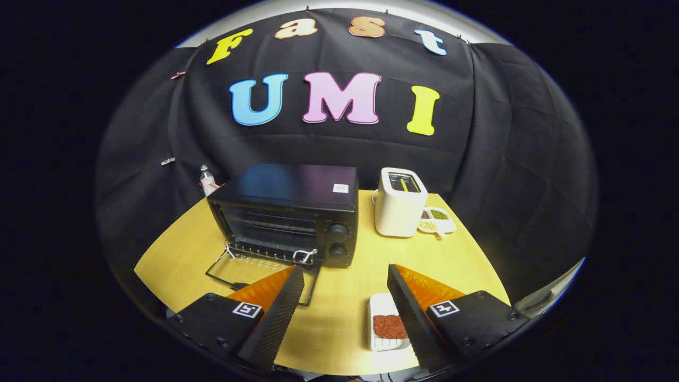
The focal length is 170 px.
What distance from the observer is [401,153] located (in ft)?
2.67

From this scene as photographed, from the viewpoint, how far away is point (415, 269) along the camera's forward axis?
14.26 inches

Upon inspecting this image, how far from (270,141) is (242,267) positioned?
2.164 ft

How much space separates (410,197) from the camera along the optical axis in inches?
16.22

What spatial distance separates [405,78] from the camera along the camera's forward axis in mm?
599

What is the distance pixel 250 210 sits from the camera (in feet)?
1.42

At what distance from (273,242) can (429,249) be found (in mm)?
413

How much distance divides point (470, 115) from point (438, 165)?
16.61 inches

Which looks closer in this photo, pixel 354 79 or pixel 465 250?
pixel 465 250

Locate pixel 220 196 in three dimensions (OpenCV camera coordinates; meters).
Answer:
(-0.266, -0.004, 0.305)

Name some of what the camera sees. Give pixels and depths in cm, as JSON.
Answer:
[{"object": "yellow worktop", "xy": [466, 254], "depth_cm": 38.2}, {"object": "white rectangular tray", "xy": [377, 307], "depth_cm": 24.3}]

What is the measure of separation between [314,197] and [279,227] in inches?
7.47

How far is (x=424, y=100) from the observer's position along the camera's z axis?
2.168ft

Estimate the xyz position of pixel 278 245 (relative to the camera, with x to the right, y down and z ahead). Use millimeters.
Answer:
(-159, 130, 381)

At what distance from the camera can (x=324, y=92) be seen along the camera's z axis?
0.64 m

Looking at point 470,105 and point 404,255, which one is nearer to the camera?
point 404,255

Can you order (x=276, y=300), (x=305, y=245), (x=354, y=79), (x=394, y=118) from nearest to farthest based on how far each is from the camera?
(x=276, y=300), (x=305, y=245), (x=354, y=79), (x=394, y=118)

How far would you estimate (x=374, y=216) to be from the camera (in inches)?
22.10
